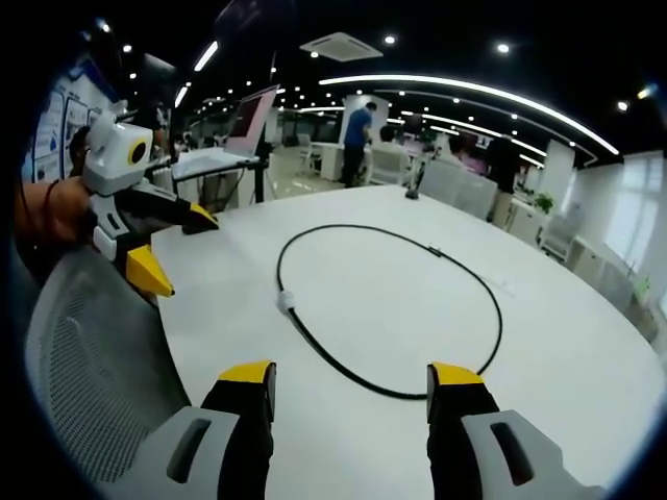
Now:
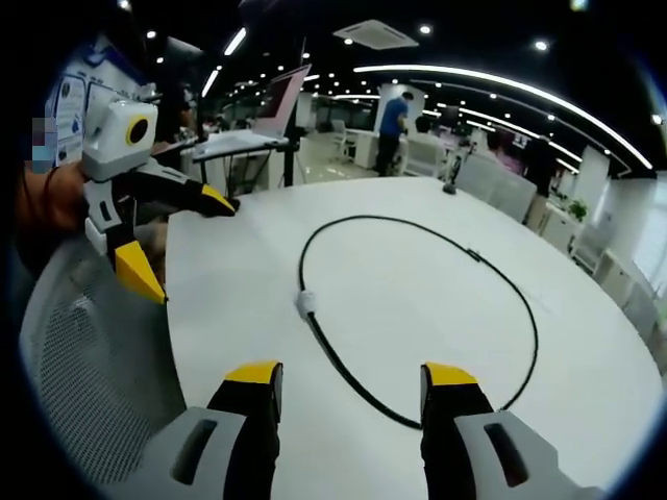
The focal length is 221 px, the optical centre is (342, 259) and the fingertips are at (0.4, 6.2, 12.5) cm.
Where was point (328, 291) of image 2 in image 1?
[307, 293]
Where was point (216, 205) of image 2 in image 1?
[203, 221]
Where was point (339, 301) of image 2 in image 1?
[318, 303]
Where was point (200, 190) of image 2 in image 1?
[189, 206]
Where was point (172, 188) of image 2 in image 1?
[164, 205]
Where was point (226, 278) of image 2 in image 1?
[213, 287]
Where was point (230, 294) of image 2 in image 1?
[218, 300]
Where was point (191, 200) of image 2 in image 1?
[180, 216]
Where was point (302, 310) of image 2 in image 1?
[283, 307]
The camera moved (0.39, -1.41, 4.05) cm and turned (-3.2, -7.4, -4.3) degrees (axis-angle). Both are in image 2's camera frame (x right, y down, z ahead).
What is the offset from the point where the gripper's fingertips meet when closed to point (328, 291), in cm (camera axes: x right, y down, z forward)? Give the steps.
In image 1: (307, 293)
Lens distortion: too large to triangulate
Estimated depth: about 31.0 cm
Right of the camera = (x - centre x) * depth / focal length = (328 - 342) * 31.0 / 221 = -2.0 cm
Down from the camera = (y - centre y) * depth / focal length = (291 - 259) * 31.0 / 221 = 4.5 cm
Offset = (right, down, depth) - fingertips = (-2.0, 4.5, 31.0) - (0.4, 6.2, 12.5) = (-2.4, -1.7, 18.5) cm
Is that point where the fingertips would close? no
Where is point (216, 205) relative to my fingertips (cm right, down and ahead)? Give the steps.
In image 1: (203, 221)
Lens distortion: too large to triangulate
Estimated depth: about 21.1 cm
Right of the camera: about -14.0 cm
Down from the camera: about -6.0 cm
Offset = (right, down, depth) - fingertips = (-14.0, -6.0, 21.1) - (0.4, 6.2, 12.5) = (-14.4, -12.2, 8.6) cm
Is that point where the fingertips would close? no
